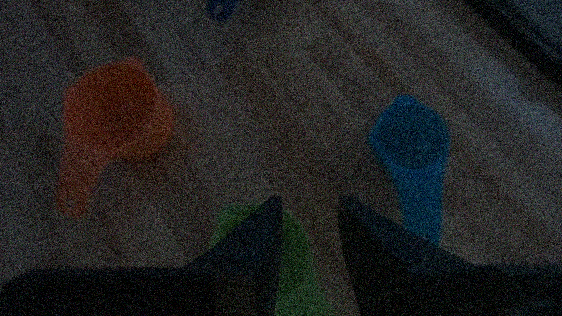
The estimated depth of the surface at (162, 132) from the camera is 271 millimeters.
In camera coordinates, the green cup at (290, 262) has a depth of 229 millimeters.
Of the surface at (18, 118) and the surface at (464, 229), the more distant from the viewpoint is the surface at (18, 118).
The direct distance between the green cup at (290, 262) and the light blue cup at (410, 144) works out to 156 millimeters.
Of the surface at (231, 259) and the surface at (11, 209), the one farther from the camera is the surface at (11, 209).
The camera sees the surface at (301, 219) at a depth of 275 millimeters.
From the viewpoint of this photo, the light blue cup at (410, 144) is 271 millimeters away.
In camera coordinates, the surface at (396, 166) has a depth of 251 millimeters.
